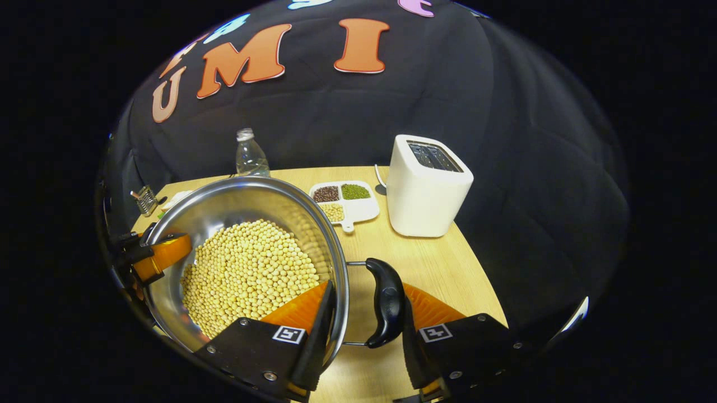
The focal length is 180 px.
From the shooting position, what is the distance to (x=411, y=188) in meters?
0.275

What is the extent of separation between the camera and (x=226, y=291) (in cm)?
15.4

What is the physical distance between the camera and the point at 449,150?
0.349 m

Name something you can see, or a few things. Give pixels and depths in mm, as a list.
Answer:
- white toaster (427, 187): 265 mm
- pot (241, 201): 206 mm

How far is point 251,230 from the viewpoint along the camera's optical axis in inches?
8.51

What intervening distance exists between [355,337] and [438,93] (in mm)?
781

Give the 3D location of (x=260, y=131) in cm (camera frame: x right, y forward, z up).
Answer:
(-33.1, 51.3, 34.3)

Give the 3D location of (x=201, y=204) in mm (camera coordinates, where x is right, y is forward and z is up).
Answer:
(-214, 188, 22)

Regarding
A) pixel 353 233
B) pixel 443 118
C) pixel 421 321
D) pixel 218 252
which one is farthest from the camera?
pixel 443 118

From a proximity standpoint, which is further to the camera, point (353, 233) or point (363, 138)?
point (363, 138)

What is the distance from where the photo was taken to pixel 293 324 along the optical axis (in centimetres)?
7.7

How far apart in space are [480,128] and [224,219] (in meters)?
0.873

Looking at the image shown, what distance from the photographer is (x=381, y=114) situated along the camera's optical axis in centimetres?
52.4

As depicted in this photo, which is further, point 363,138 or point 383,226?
point 363,138

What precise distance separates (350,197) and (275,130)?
1.288ft

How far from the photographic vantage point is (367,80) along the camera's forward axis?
0.422 meters

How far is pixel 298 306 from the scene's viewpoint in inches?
3.77

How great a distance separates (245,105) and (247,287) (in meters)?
0.630
